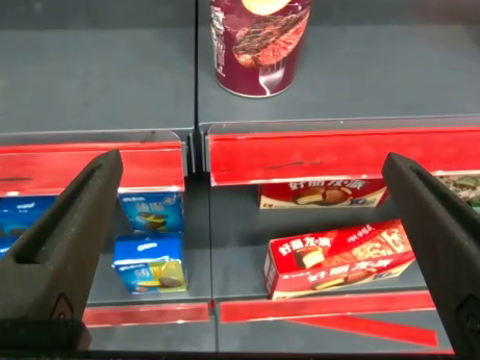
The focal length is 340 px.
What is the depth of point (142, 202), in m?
0.531
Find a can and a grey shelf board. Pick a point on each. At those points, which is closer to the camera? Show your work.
Can: pixel (260, 13), depth ≈ 20.9 cm
Grey shelf board: pixel (57, 61), depth ≈ 29.5 cm
Comparison: 20.9 < 29.5
Answer: can
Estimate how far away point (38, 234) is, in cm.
8.2
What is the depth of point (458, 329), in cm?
8.2
